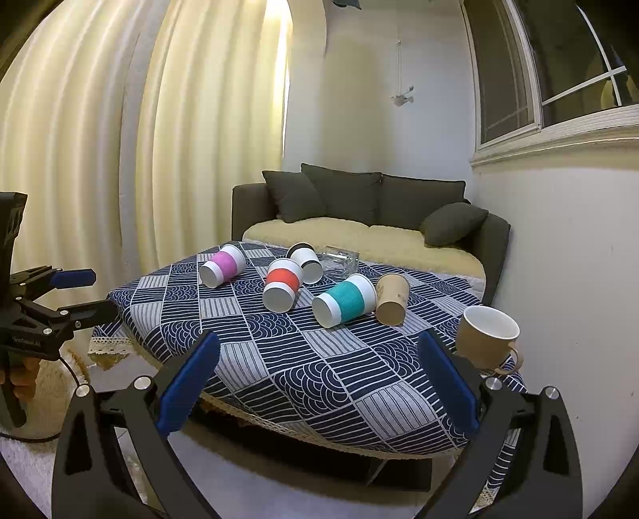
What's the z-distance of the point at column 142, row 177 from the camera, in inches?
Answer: 30.3 inches
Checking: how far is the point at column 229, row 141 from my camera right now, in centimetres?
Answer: 126.7 centimetres
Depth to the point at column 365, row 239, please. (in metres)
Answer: 1.113 metres
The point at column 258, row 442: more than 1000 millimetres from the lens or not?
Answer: No
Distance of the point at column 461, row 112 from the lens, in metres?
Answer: 1.192 metres
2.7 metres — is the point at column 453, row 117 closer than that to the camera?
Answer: Yes
